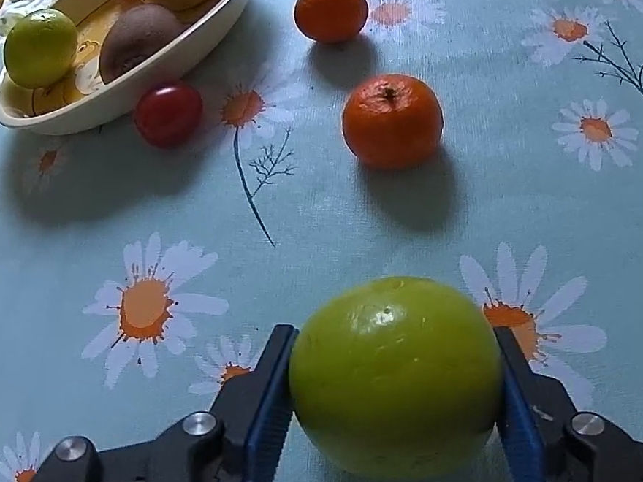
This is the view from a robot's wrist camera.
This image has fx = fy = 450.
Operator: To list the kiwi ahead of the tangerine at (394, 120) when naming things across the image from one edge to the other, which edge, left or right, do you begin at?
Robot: Left
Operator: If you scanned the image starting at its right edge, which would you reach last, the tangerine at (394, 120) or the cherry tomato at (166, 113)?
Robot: The cherry tomato
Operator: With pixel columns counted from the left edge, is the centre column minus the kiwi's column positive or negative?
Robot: Positive
